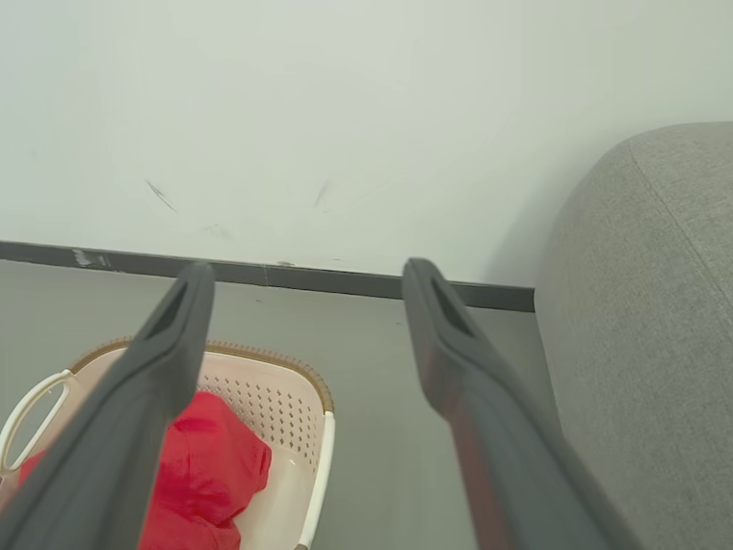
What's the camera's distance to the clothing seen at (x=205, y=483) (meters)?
~0.448 meters
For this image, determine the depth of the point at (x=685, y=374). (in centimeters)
~31.6 centimeters
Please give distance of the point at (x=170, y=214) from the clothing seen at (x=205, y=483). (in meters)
~0.430 meters
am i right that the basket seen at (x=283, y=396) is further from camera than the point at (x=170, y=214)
no
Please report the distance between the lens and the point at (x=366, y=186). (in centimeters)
~63.9 centimeters
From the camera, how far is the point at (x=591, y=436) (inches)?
~16.2 inches
